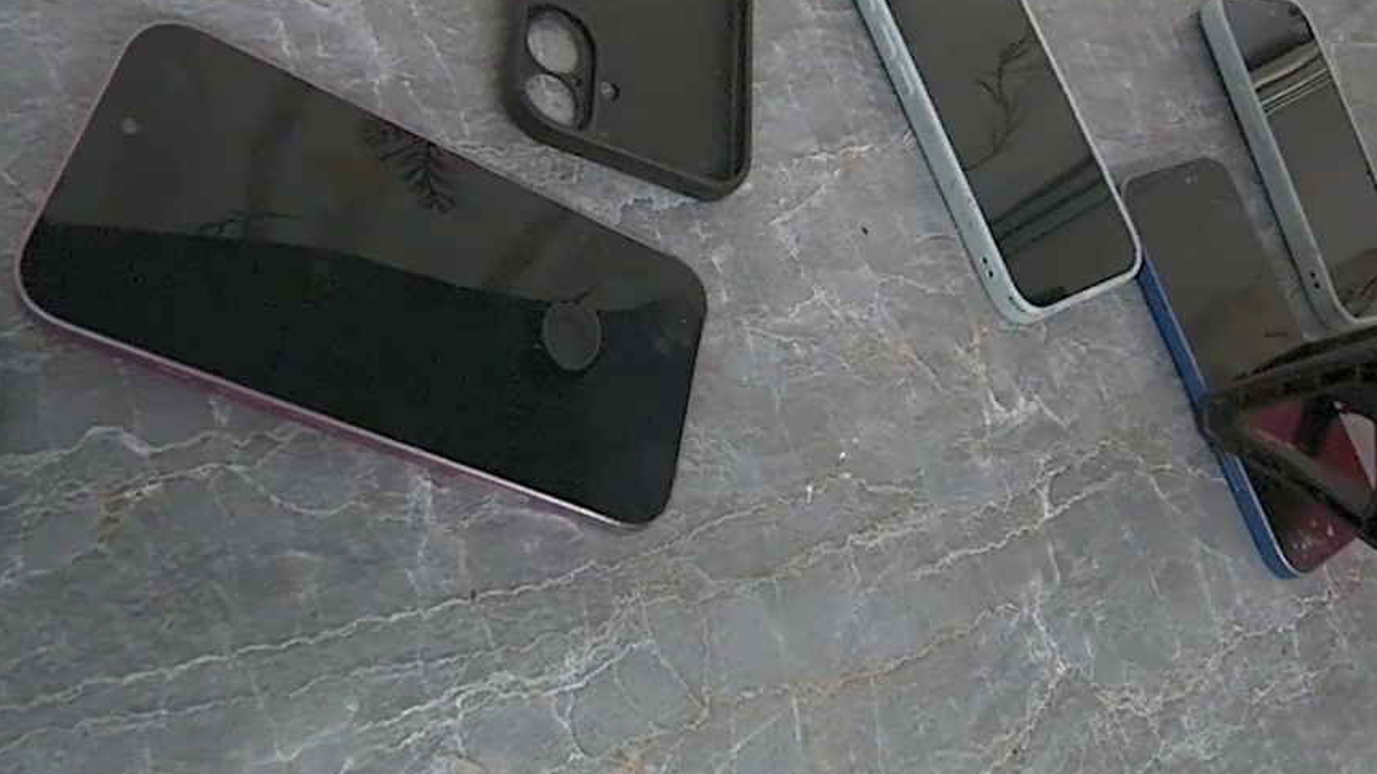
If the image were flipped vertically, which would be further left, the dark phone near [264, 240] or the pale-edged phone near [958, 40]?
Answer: The dark phone
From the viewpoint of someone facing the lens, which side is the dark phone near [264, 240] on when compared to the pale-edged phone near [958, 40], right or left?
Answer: Right
